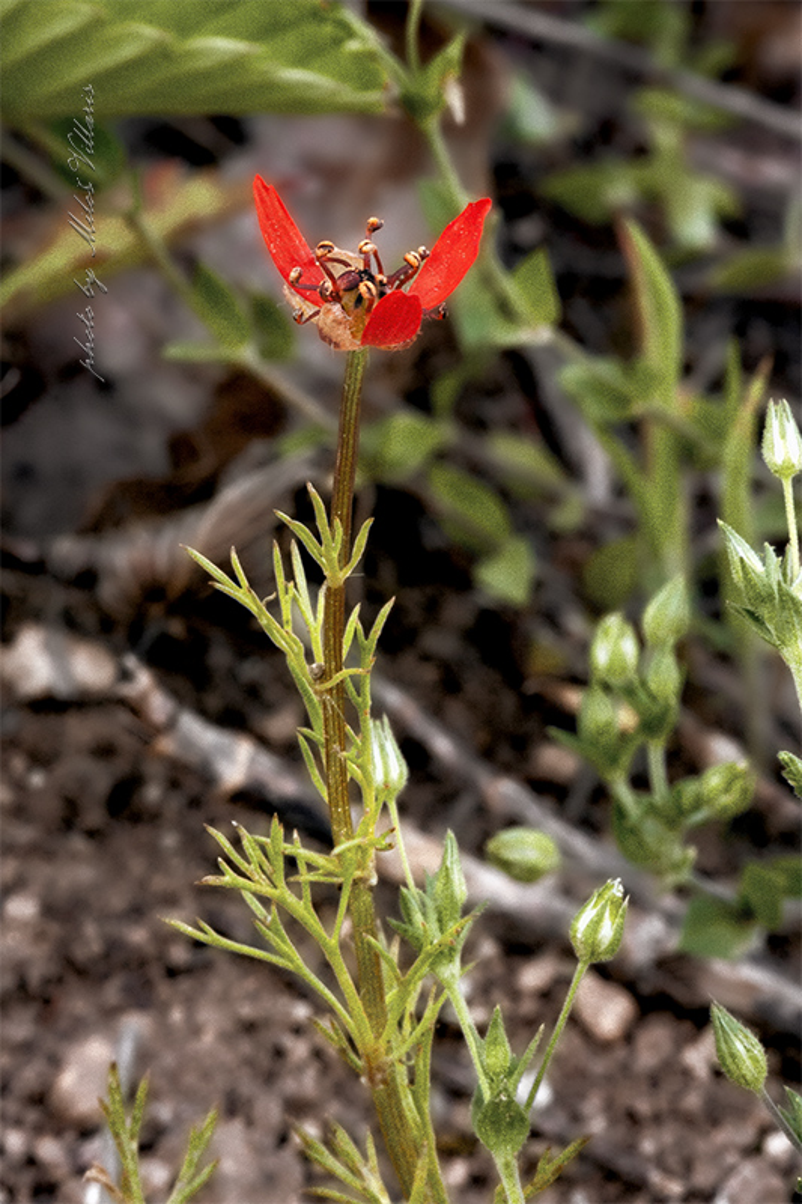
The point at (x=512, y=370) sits 30.7 centimeters from the camera.
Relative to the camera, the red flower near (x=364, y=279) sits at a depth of 16.6 centimeters.
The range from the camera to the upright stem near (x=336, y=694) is 16.5 centimeters.
